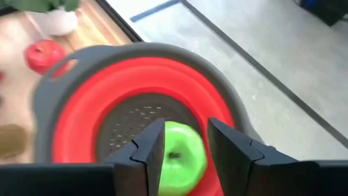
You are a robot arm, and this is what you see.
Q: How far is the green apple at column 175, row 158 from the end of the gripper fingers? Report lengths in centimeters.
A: 7.0 cm.
